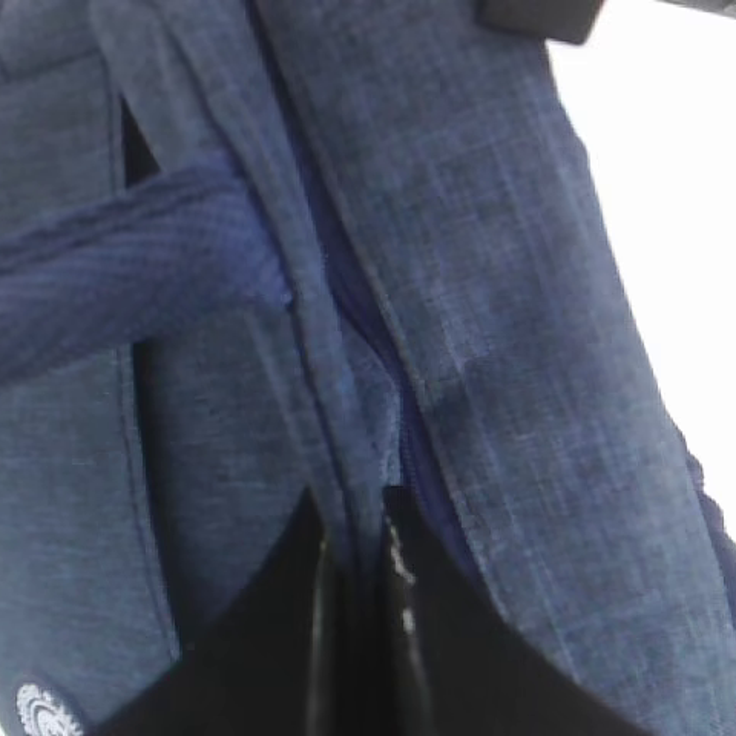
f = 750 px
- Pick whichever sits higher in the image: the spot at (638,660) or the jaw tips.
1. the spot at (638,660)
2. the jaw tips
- 2. the jaw tips
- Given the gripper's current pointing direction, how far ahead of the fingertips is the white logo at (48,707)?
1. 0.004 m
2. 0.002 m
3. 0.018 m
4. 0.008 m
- 3. 0.018 m
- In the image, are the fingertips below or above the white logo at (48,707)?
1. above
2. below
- 1. above
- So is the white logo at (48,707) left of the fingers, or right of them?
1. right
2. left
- 2. left
